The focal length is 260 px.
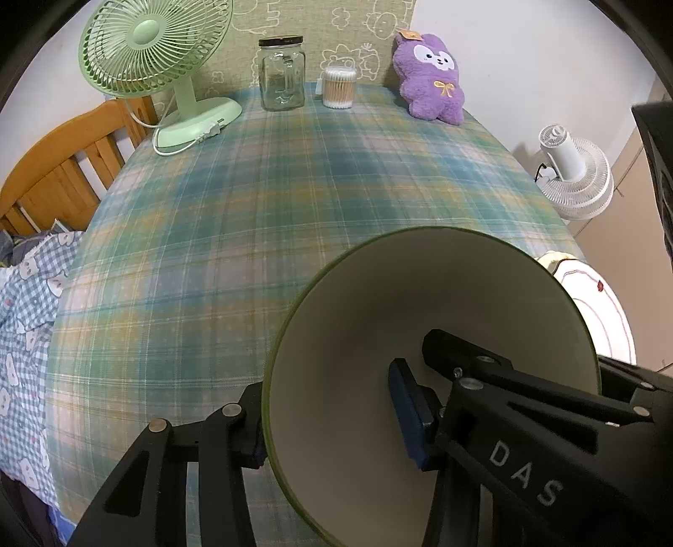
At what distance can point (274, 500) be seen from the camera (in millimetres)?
123

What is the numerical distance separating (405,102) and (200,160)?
0.418 m

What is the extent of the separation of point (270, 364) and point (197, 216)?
8.57 inches

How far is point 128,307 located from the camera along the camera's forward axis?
0.570 ft

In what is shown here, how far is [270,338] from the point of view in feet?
0.576

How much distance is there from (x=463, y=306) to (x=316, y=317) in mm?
73

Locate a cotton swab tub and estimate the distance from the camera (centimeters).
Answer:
(338, 86), 33.0 centimeters

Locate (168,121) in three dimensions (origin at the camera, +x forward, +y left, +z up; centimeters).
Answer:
(30.7, 30.4, 30.6)

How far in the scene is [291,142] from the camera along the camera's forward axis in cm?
29.8

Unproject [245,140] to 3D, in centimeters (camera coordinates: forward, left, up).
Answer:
(29.9, 13.1, 21.4)

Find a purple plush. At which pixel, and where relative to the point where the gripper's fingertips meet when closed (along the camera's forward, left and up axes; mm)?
(433, 80), offset (192, -168, 417)

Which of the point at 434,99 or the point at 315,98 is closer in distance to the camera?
the point at 434,99

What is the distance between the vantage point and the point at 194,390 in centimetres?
15.2

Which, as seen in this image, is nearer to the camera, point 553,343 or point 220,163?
point 553,343

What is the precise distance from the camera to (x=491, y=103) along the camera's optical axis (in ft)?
1.498

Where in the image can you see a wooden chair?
(54,168)

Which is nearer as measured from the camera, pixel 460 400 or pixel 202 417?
pixel 460 400

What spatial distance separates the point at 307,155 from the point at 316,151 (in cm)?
1.6

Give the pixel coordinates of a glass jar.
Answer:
(282, 76)

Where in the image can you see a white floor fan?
(576, 177)

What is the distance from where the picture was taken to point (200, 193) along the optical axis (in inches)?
9.55

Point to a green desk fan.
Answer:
(155,72)

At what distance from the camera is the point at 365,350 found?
115mm
